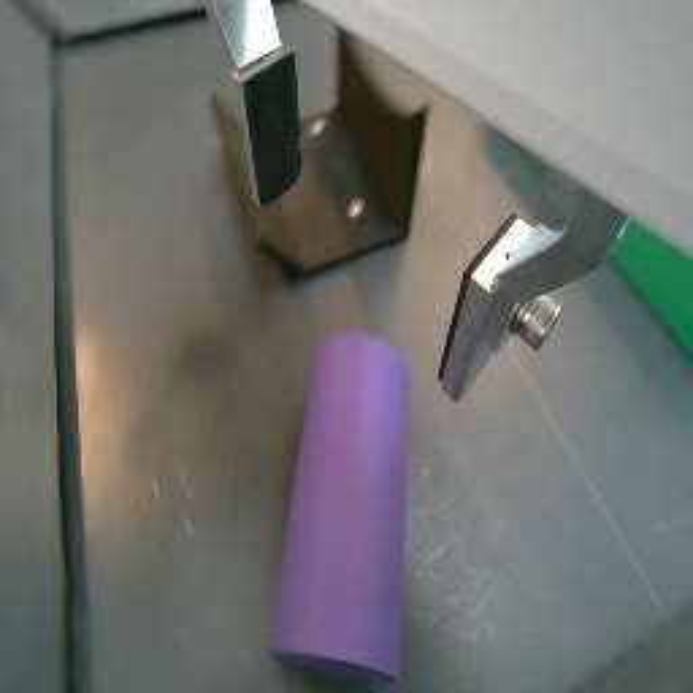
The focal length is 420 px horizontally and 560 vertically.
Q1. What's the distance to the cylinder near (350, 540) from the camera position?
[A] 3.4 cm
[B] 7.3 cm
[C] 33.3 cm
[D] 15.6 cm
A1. D

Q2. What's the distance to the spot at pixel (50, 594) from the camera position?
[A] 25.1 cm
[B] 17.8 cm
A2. B

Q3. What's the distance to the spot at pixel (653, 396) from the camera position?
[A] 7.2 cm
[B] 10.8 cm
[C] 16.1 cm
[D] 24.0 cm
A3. D

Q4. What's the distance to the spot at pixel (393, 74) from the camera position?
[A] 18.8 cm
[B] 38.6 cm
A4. B

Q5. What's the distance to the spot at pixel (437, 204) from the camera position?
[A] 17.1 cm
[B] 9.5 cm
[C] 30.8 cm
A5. C

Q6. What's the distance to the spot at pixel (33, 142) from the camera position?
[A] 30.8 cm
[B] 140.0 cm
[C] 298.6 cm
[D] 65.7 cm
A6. A

